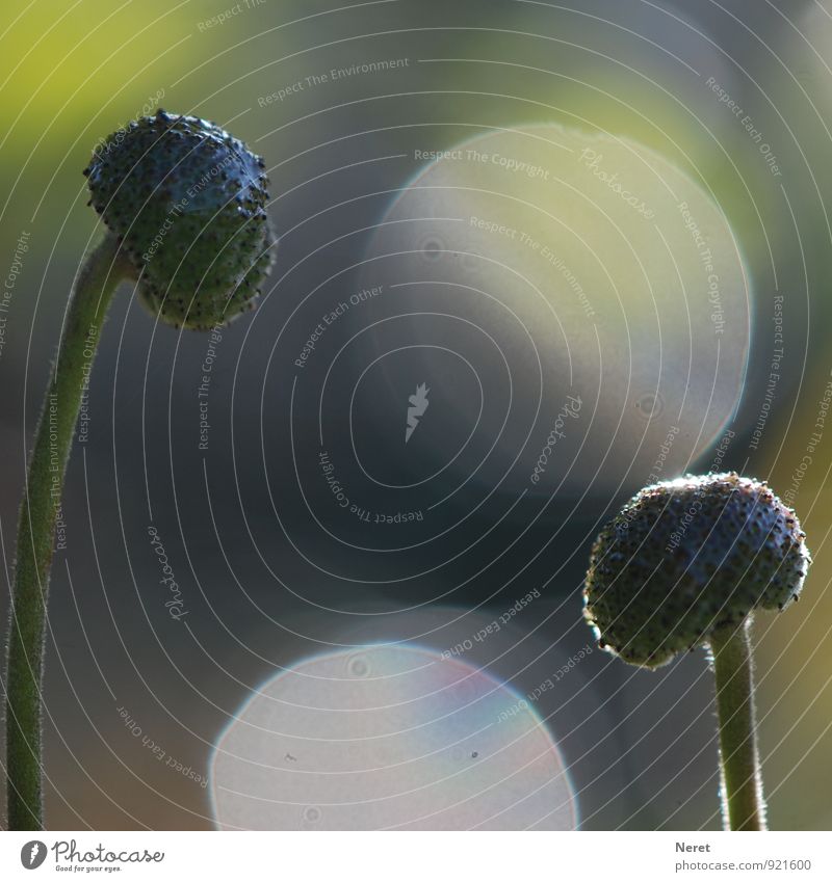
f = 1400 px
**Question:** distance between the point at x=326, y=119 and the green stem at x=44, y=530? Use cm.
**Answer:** Just about 4.3 cm.

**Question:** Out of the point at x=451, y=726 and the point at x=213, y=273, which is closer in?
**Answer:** The point at x=213, y=273 is in front.

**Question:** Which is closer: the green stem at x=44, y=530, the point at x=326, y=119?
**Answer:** The green stem at x=44, y=530, I think.

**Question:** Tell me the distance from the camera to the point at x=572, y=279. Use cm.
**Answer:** I'd say 9.6 cm.

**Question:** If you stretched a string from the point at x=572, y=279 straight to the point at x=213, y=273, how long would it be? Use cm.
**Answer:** 3.3 cm or so.

